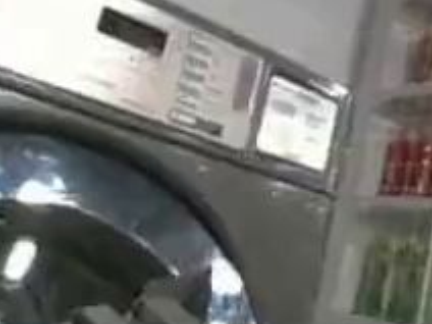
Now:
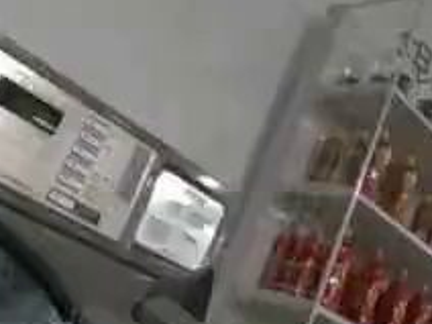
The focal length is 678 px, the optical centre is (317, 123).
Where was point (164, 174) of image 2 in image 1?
[274, 80]
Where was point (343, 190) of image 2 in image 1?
out of view
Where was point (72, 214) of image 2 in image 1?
[195, 130]
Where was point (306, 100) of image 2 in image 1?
[393, 3]
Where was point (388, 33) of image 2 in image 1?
out of view
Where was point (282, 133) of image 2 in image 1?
[375, 41]
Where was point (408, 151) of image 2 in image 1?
out of view
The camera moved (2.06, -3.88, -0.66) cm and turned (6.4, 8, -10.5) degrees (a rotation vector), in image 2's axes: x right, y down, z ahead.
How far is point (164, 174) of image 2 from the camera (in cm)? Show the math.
In image 1: (274, 80)
Lens distortion: small
Without the rotation = (274, 80) rotated by (-6.4, -8, 10.5) degrees = (180, 139)
Disparity in y = 139 - 174 = -35 px
Pixels from centre = 139 - 123 = 16 px
Depth = (focal length * move down - pixels from centre * move ahead) / disparity = (678 * (-3.88) - 16 * (-0.66)) / (-35) = (-2630.64 - (-10.56)) / (-35) = -2620.08 / (-35) = 74.9 cm
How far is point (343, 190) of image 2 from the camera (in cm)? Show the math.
In image 1: out of view, so can't triangulate
Estimated depth ≈ 182.6 cm
